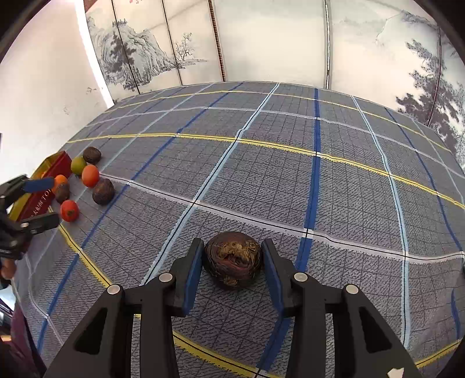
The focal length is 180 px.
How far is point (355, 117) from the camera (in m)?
0.257
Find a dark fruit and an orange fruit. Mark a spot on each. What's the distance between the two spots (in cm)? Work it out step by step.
Dark fruit: at (231, 257), depth ≈ 10.0 cm
Orange fruit: at (91, 176), depth ≈ 20.5 cm
Difference across the image ≈ 21.8 cm
Depth difference = 20.5 - 10.0 = 10.5 cm
Distance = √(difference across the image² + depth difference²) = √(21.8² + 10.5²) = 24.2 cm
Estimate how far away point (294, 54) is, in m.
0.536
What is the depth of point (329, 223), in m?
0.134
